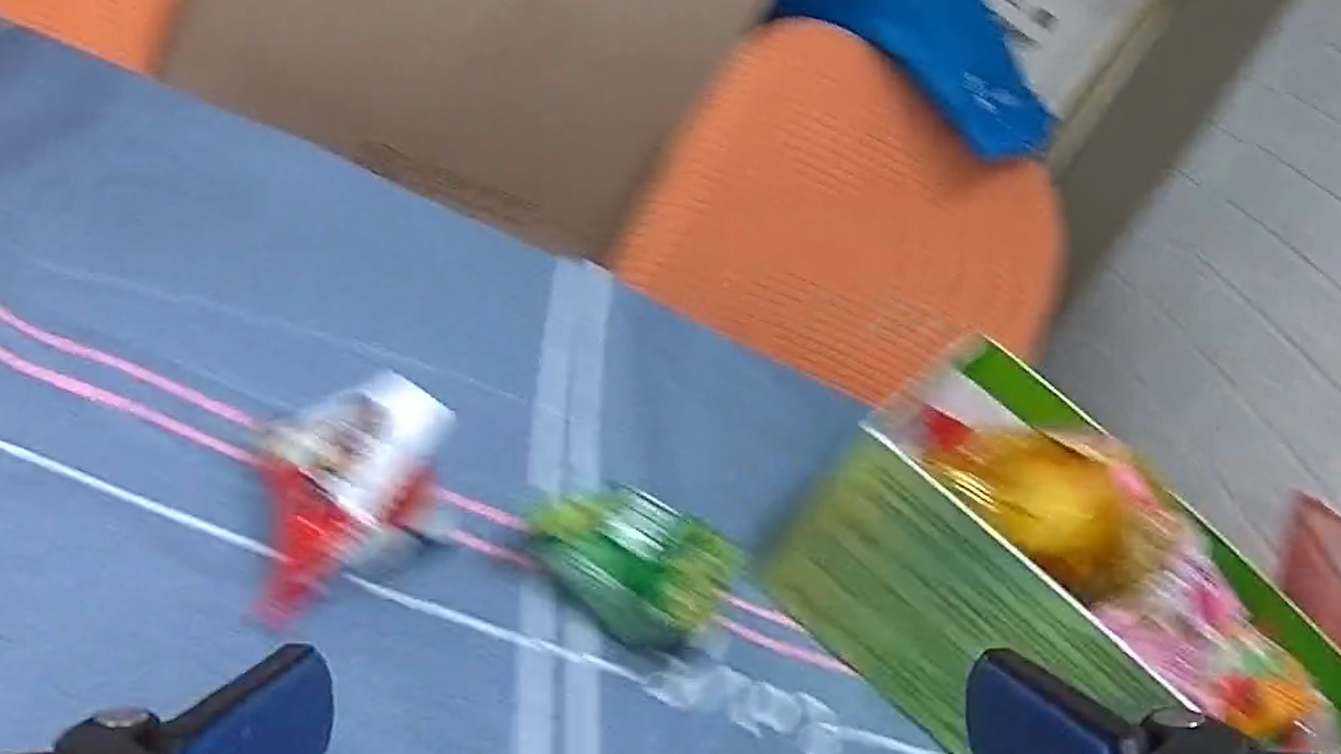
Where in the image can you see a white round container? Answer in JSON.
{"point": null}
